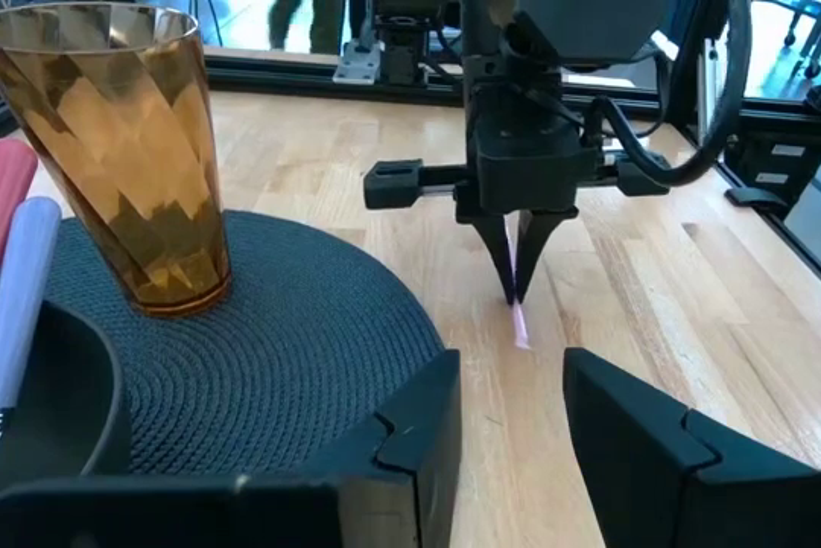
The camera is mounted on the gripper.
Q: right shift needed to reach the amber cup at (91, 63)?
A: No
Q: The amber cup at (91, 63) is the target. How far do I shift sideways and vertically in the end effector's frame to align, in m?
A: Left: 0.166 metres / up: 0.071 metres
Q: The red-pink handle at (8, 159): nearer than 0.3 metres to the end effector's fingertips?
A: Yes
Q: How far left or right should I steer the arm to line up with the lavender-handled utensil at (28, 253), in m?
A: Left: 0.184 metres
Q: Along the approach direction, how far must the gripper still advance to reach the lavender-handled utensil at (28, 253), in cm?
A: Approx. 8.9 centimetres
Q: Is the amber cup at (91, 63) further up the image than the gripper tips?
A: Yes
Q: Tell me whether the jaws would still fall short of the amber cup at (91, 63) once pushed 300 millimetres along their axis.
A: No
